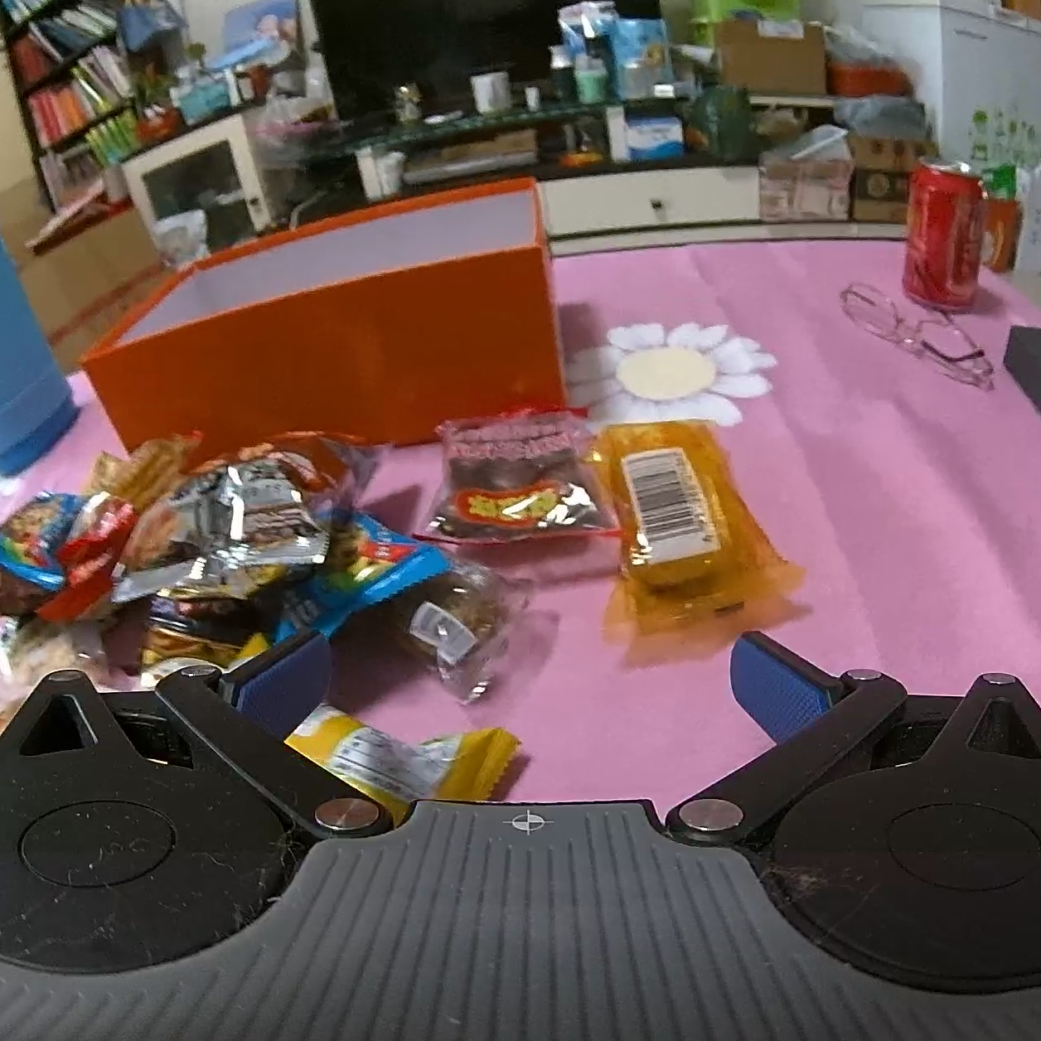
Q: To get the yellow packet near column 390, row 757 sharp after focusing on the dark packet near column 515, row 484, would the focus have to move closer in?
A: Yes
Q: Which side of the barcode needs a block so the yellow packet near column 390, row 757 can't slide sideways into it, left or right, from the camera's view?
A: Left
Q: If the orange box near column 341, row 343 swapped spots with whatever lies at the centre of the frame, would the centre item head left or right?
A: Left
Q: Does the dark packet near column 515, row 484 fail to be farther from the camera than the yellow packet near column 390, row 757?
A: No
